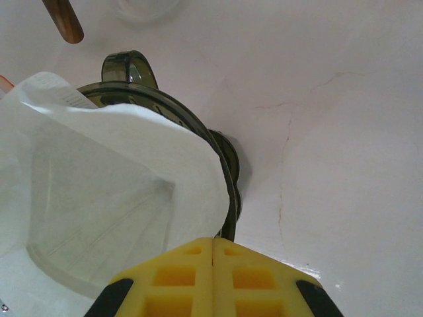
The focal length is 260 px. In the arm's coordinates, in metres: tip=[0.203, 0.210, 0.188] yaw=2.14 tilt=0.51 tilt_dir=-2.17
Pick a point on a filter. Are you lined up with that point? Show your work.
Filter: at (100, 186)
Going straight down, the gripper lands at: (249, 190)
Error right in the picture ≈ -0.063 m
Error up in the picture ≈ 0.020 m
Picture right, in the arm's axes = (cos(yaw), sin(yaw)) = (cos(2.14), sin(2.14)) = (-0.539, 0.842)
Picture up, in the arm's axes = (-sin(yaw), cos(yaw)) = (-0.842, -0.539)
Move = error right × picture right + error up × picture up = -0.063 × (-0.539, 0.842) + 0.020 × (-0.842, -0.539) = (0.017, -0.064) m
Goal = tip + move = (0.203, 0.210) + (0.017, -0.064) = (0.220, 0.146) m
Distance to move = √(0.017² + (-0.064)²) = 0.066 m
Lined up (within 0.02 m)? 0.066 ≥ 0.02, so no
